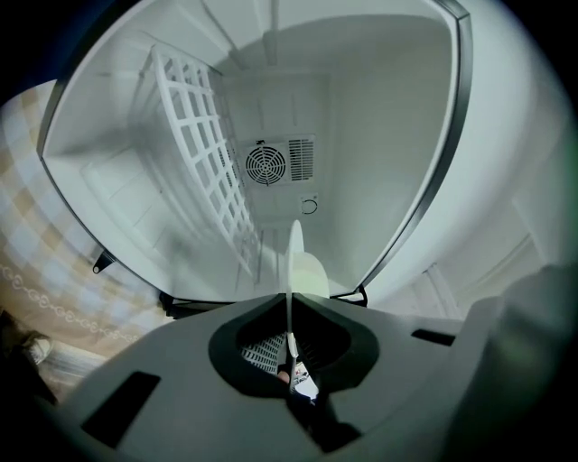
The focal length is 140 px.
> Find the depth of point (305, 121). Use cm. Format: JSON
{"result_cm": 20.6}
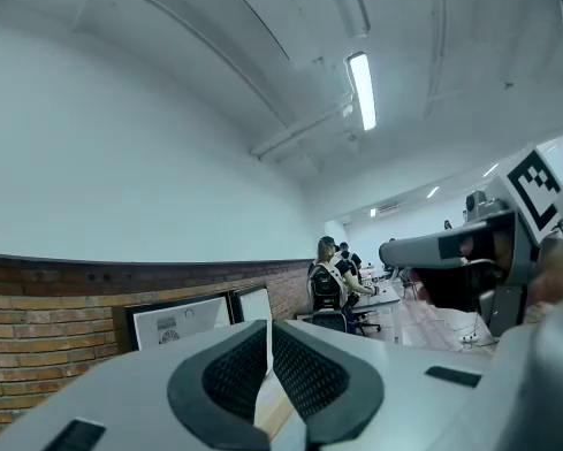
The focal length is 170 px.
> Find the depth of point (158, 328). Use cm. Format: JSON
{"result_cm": 54.7}
